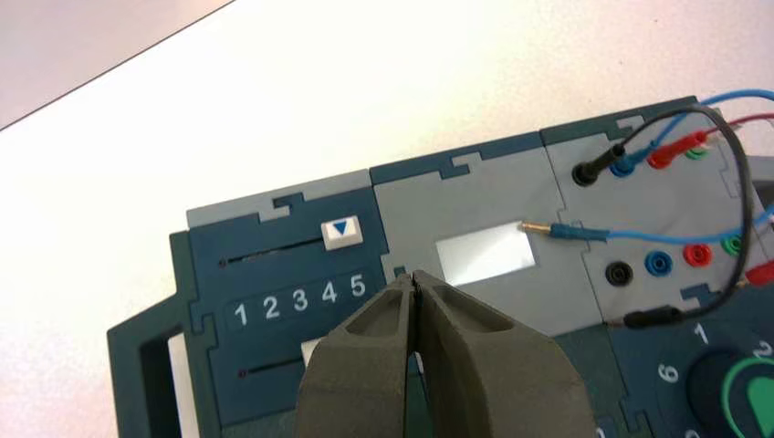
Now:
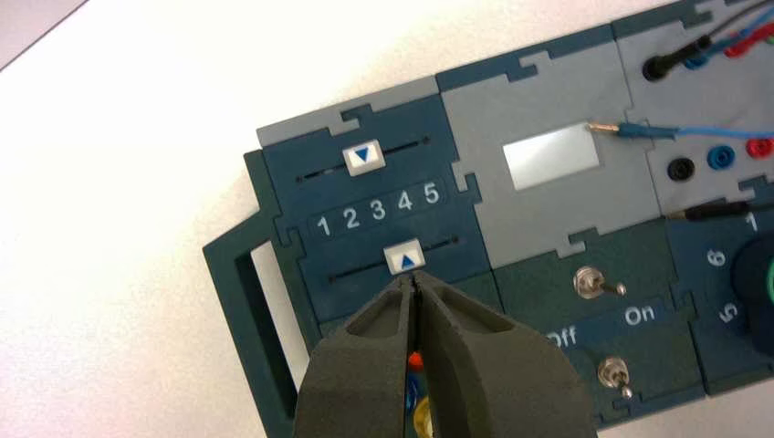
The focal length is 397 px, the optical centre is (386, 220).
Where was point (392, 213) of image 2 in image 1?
[315, 305]
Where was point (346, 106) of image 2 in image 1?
[278, 193]
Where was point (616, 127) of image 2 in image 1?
[548, 227]
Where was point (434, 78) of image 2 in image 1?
[367, 171]
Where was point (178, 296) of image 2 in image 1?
[93, 387]
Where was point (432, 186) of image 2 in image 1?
[359, 278]
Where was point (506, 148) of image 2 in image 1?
[438, 244]
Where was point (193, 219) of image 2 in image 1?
[128, 302]
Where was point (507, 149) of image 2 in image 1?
[440, 245]
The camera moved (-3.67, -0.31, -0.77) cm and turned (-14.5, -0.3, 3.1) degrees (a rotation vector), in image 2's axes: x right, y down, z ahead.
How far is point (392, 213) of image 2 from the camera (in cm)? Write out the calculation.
In image 1: (315, 305)
Lens distortion: small
Corrected for the turn = (315, 305) rotated by (14.5, 0.3, -3.1) degrees = (321, 207)
Shift in x = 321 - 392 = -71 px
Pixels from centre = 321 - 386 = -65 px
Depth = (focal length * move right - pixels from centre * move ahead) / shift = (397 * (-3.67) - (-65) * (-0.77)) / (-71) = (-1456.99 - 50.05) / (-71) = -1507.04 / (-71) = 21.2 cm
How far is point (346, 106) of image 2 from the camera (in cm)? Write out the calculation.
In image 1: (278, 193)
Lens distortion: small
Corrected for the turn = (278, 193) rotated by (14.5, 0.3, -3.1) degrees = (271, 94)
Shift in x = 271 - 346 = -75 px
Pixels from centre = 271 - 386 = -115 px
Depth = (focal length * move right - pixels from centre * move ahead) / shift = (397 * (-3.67) - (-115) * (-0.77)) / (-75) = (-1456.99 - 88.55) / (-75) = -1545.54 / (-75) = 20.6 cm
